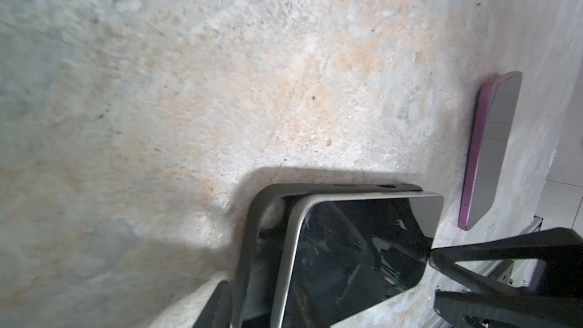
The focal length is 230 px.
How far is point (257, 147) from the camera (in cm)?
10.1
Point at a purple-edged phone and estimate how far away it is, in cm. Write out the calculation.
Position in the image: (497, 96)
Edges: (467, 229), (502, 75)
Size in the image = √((502 - 467)² + (229 - 75)²) = 158 px
Real size ≈ 14.8 cm
Distance from the camera = focal length × real size / size in the image = 230 × 14.8 / 158 = 21.5 cm
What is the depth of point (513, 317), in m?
0.123
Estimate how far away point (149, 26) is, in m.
0.072
